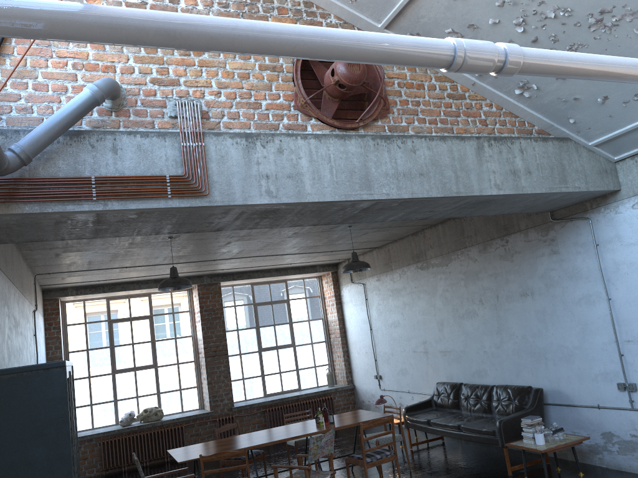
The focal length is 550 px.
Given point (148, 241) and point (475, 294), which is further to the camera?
point (475, 294)

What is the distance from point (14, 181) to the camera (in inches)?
163

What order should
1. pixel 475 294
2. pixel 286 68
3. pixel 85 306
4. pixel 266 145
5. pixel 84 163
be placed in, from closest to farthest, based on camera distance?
pixel 84 163, pixel 266 145, pixel 286 68, pixel 475 294, pixel 85 306

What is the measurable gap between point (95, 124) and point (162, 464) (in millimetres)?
8976

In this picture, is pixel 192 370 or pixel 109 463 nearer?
pixel 109 463

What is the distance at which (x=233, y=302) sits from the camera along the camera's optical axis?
13885 mm

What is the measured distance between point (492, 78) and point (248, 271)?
335 inches

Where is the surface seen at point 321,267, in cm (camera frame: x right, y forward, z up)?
(7, 1406, -72)

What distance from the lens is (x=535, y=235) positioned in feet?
26.3

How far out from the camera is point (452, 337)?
32.8ft

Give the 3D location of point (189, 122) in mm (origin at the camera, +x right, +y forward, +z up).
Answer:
(-1112, 4754, 1000)

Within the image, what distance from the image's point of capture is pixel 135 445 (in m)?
11.5

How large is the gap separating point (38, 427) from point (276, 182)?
2.66 meters

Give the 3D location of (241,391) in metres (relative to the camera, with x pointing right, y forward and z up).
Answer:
(-1.90, 13.51, -3.74)

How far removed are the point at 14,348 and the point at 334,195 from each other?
4080 mm

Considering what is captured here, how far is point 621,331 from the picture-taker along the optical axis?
6.85 metres

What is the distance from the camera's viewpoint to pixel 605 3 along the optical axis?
4.75m

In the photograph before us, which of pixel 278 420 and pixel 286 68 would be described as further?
pixel 278 420

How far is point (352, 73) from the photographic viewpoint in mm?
5237

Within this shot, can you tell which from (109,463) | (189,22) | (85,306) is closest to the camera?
(189,22)

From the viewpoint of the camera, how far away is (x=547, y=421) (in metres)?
8.03

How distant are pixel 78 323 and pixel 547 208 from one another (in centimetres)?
1011

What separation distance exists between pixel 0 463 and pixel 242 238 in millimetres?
5818
